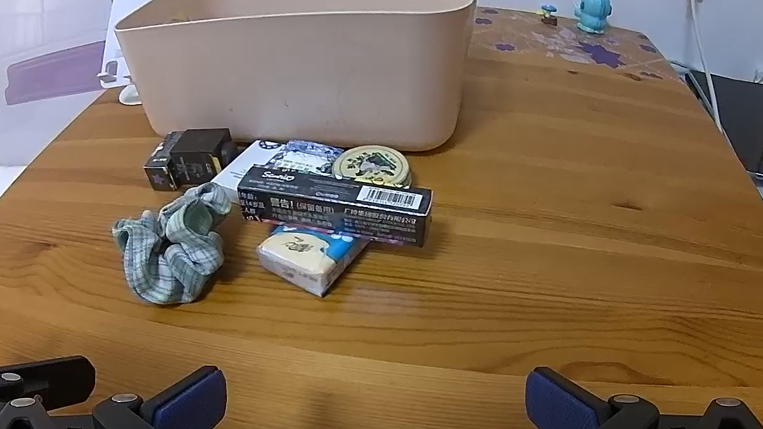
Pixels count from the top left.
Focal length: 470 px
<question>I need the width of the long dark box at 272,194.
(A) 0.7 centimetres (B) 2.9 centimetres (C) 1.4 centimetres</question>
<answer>(B) 2.9 centimetres</answer>
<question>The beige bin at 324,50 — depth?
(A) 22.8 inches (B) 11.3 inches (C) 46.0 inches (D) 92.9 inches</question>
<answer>(B) 11.3 inches</answer>
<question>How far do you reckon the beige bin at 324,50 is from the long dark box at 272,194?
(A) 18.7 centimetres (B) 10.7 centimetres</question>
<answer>(B) 10.7 centimetres</answer>
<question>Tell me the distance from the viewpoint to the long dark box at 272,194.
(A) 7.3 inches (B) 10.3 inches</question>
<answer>(B) 10.3 inches</answer>
